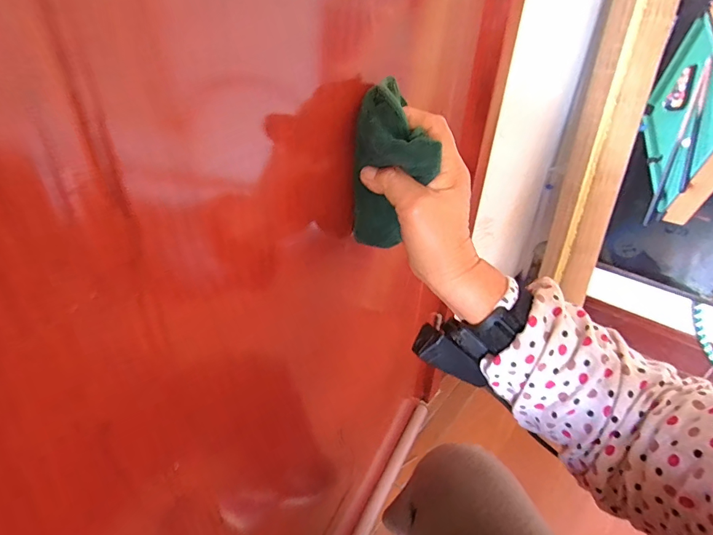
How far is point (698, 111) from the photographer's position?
1.003 m

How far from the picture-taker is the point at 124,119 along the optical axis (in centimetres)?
186.1

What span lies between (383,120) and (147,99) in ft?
6.528

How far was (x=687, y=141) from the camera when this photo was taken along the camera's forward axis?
102.6 centimetres

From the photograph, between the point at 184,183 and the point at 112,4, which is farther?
the point at 184,183

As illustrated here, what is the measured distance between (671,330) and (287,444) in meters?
1.211

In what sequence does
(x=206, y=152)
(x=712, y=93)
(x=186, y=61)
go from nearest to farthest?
(x=712, y=93), (x=186, y=61), (x=206, y=152)

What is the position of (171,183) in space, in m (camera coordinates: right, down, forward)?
(-0.966, -0.436, 2.055)

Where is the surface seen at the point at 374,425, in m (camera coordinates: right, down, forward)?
(0.043, 0.388, 0.988)

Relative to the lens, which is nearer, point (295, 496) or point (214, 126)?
point (295, 496)

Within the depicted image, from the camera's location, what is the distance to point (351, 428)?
0.950m

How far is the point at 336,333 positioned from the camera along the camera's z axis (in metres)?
1.075

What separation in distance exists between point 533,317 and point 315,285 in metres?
0.806

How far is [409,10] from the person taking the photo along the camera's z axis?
3.680ft

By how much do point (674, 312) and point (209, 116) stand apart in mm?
2045

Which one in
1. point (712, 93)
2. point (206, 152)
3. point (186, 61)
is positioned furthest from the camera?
point (206, 152)

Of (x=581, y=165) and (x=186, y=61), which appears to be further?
(x=186, y=61)

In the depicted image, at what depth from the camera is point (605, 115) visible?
98.3 centimetres

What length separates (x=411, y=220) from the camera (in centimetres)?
30.4

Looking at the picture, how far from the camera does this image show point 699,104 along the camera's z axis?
3.266 feet

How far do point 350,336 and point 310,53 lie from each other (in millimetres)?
1360

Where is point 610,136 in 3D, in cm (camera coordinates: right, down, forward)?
(62.0, -32.1, 100.9)

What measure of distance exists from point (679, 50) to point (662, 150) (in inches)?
9.02
